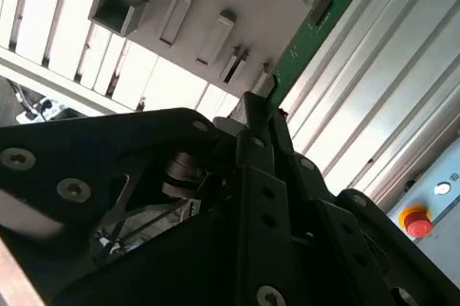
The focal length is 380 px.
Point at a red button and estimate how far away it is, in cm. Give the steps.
Position in the image: (417, 224)
Endpoints: (411, 212), (423, 236)
Apparent span = √((423 − 411)² + (236 − 212)²) = 27 px
Real span ≈ 3.0 cm
Distance = focal length × real span ÷ apparent span = 380 × 3.0 ÷ 27 = 42.2 cm
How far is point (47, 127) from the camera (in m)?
0.087
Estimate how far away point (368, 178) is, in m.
0.471
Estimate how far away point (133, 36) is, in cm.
40.0
